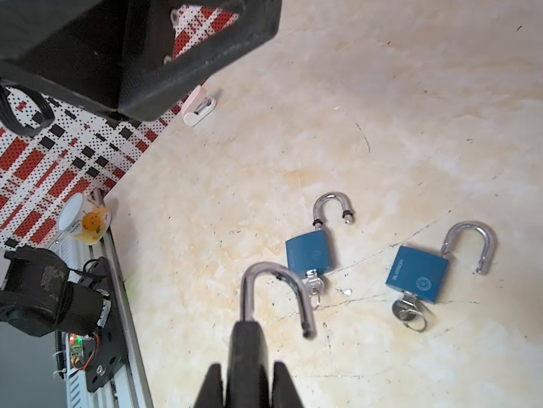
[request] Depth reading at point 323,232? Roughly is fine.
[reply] 324 millimeters
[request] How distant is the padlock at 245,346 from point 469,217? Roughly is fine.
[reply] 256 millimeters
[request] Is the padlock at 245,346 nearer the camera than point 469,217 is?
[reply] yes
